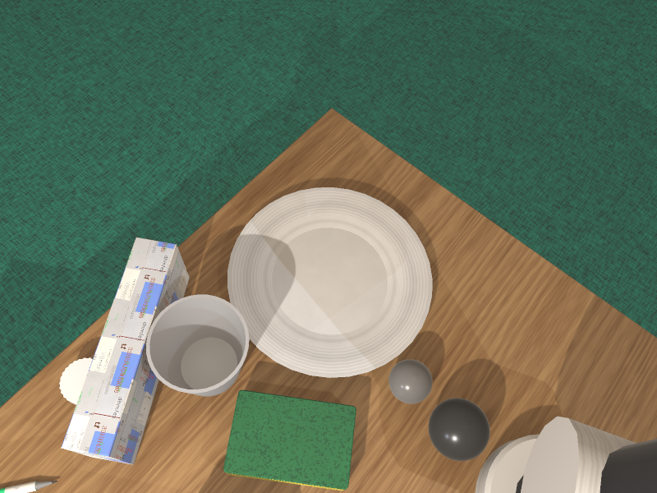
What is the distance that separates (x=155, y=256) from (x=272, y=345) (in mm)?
145

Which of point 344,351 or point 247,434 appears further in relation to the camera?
point 344,351

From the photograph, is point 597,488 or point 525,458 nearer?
point 597,488

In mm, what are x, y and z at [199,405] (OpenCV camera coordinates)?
(-127, 156, 538)

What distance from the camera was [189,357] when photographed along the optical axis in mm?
554

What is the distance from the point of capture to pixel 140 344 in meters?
0.477

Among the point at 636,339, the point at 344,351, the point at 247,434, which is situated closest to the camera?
the point at 247,434

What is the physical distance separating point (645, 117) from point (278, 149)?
108.0 centimetres

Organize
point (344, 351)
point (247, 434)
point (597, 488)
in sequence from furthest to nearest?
point (344, 351) > point (247, 434) > point (597, 488)

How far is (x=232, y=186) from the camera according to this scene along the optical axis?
1.404m

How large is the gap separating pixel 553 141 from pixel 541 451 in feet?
4.244

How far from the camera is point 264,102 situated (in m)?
1.532

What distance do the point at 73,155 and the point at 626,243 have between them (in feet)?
4.735

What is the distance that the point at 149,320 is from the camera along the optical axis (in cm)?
48.7

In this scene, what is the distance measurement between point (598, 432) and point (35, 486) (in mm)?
473

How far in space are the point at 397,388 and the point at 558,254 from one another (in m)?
1.010

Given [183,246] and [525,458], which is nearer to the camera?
[525,458]

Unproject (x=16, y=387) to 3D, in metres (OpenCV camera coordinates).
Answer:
(-0.656, 0.296, 1.152)

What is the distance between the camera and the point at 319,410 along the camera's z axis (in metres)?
0.513

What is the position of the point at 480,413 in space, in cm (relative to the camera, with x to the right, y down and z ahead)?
(14.1, 15.4, 50.6)

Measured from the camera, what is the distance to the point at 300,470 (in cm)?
48.9

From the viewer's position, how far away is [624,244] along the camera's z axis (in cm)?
141.6

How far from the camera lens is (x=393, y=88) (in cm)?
159.0
